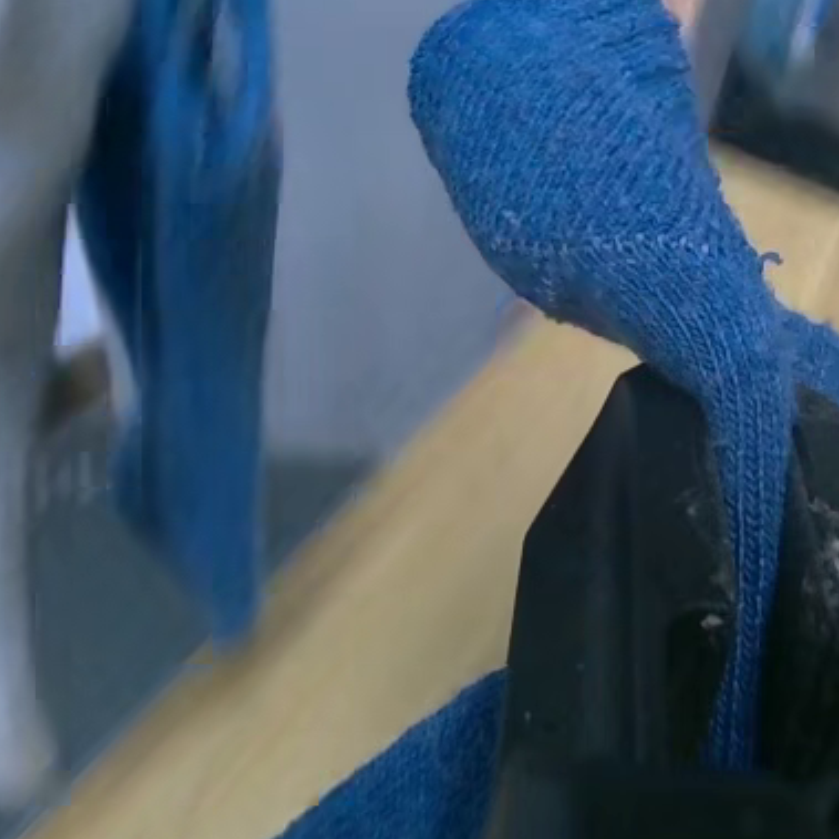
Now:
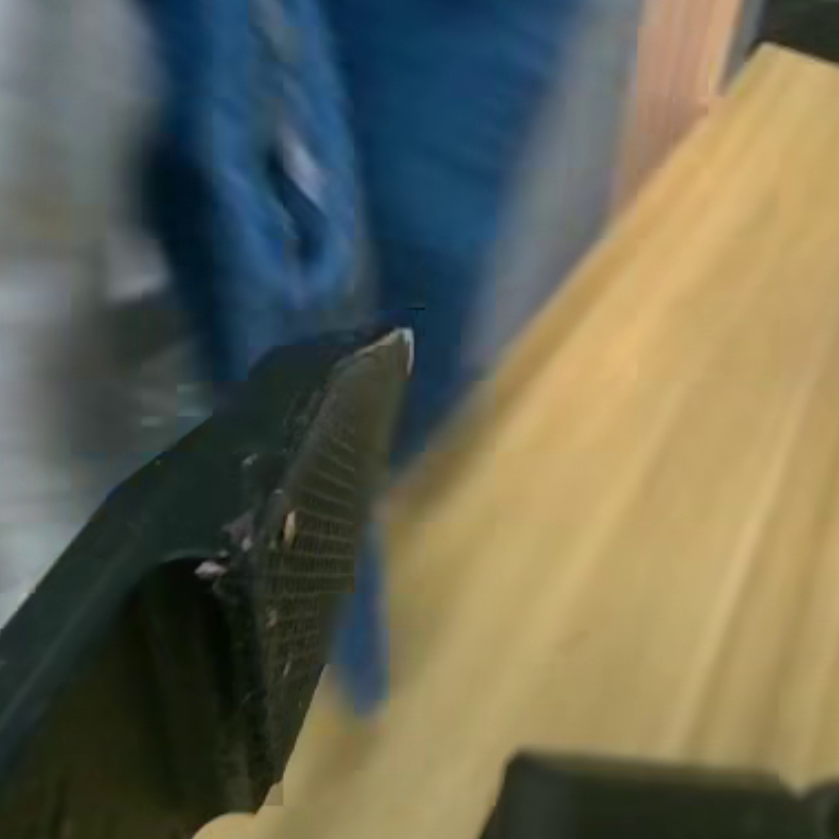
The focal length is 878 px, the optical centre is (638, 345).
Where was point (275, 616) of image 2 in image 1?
on the gripper
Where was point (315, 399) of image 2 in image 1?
on the gripper
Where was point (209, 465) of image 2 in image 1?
on the gripper
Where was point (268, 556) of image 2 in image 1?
on the gripper
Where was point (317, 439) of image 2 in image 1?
on the gripper
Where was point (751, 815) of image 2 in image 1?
on the gripper
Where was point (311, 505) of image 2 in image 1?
on the gripper
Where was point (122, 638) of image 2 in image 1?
on the gripper
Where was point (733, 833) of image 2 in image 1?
on the gripper
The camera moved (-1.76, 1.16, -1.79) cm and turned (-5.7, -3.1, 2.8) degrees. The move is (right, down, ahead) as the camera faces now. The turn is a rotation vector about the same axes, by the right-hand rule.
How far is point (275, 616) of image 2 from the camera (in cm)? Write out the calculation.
In image 1: it moves with the camera, so can't triangulate
Depth by eye: about 6.3 cm
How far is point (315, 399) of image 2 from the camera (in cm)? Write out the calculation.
In image 1: it moves with the camera, so can't triangulate
Depth by eye: about 7.1 cm
